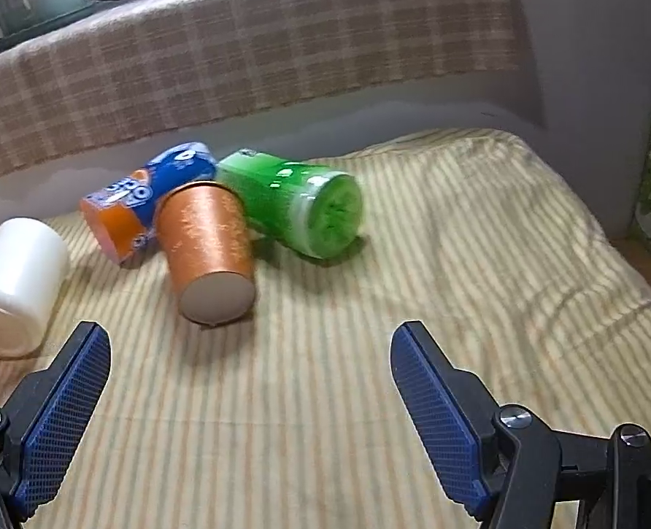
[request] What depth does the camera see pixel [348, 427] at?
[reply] About 230 millimetres
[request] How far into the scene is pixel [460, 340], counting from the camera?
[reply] About 260 millimetres
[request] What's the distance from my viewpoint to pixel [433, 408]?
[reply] About 94 millimetres
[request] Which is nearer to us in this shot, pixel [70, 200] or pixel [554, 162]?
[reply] Pixel [70, 200]
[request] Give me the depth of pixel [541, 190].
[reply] About 361 millimetres
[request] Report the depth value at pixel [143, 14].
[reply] About 349 millimetres
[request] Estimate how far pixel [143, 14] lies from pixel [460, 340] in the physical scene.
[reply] About 385 millimetres
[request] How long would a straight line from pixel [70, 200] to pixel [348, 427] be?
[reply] About 414 millimetres
